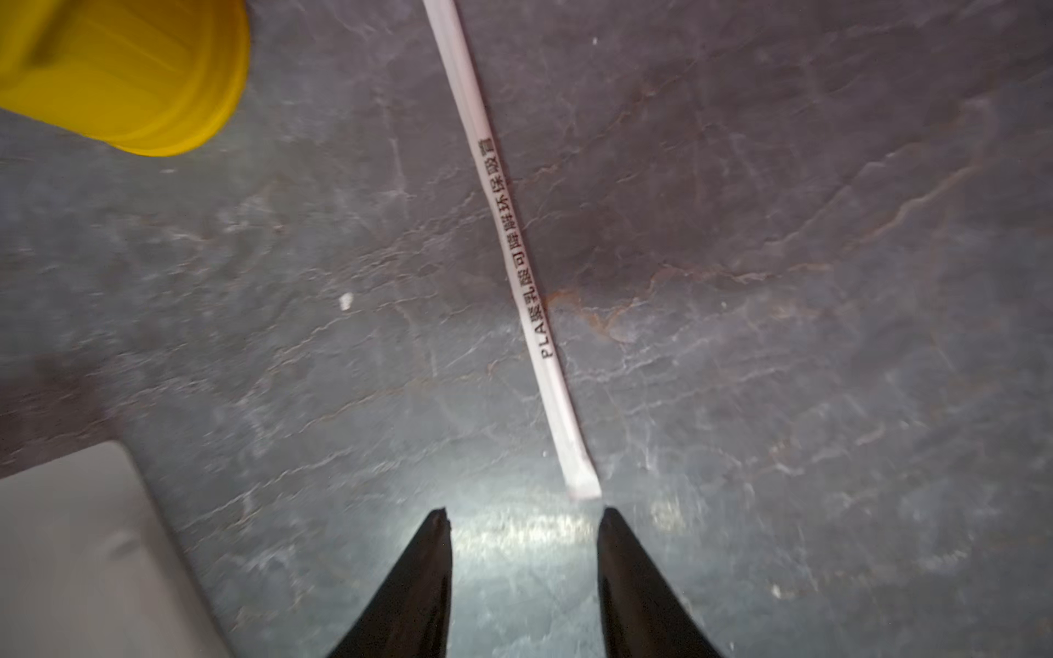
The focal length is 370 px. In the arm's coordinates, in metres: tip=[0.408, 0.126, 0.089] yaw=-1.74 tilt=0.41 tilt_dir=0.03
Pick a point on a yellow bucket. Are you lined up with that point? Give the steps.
Yellow bucket: pixel (132, 74)
Going straight down, the gripper lands at: (536, 431)
Offset right in the image ≈ -0.141 m
Offset up in the image ≈ 0.130 m
Image right, in the arm's axes = (cos(yaw), sin(yaw)) = (cos(-1.74), sin(-1.74)) = (-0.168, -0.986)
Image up, in the arm's axes = (-sin(yaw), cos(yaw)) = (0.986, -0.168)
Move = offset right × image right + offset up × image up = -0.141 × (-0.168, -0.986) + 0.130 × (0.986, -0.168) = (0.152, 0.117) m
Goal = tip + move = (0.408, 0.126) + (0.152, 0.117) = (0.560, 0.243) m
Length of the move = √(0.152² + 0.117²) = 0.192 m
Lined up (within 0.02 m)? 0.192 ≥ 0.02, so no
